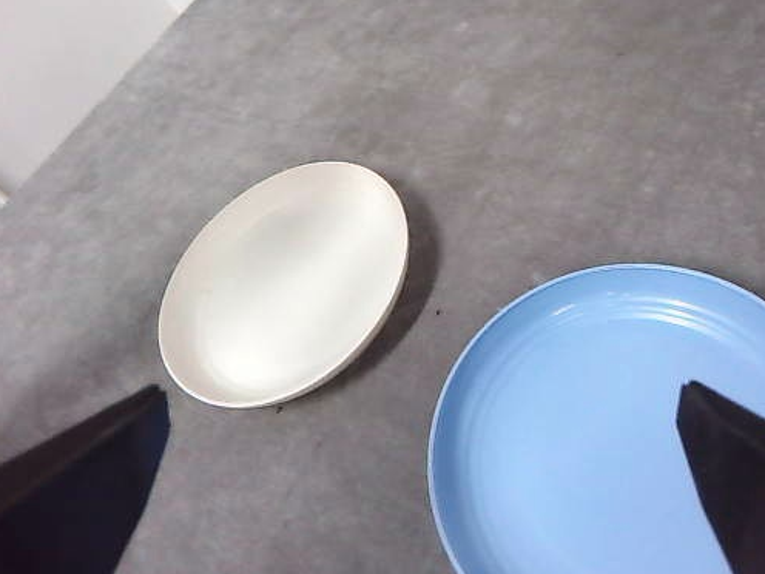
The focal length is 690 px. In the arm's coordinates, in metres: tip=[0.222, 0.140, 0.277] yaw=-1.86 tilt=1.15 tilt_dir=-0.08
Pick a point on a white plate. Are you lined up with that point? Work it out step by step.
White plate: at (289, 280)
Going straight down, the gripper lands: below the picture
Gap right in the picture ~ -0.213 m
Gap up in the picture ~ 0.259 m
Picture right, in the arm's axes = (cos(yaw), sin(yaw)) = (cos(-1.86), sin(-1.86)) = (-0.285, -0.958)
Picture up, in the arm's axes = (-sin(yaw), cos(yaw)) = (0.958, -0.285)
Move = gap right * picture right + gap up * picture up = -0.213 * (-0.285, -0.958) + 0.259 * (0.958, -0.285) = (0.309, 0.130) m
New position = tip + move = (0.222, 0.140) + (0.309, 0.130) = (0.531, 0.270) m
Length of the move = sqrt(0.309**2 + 0.130**2) = 0.335 m
Lined up (within 0.02 m)? 0.335 >= 0.02, so no
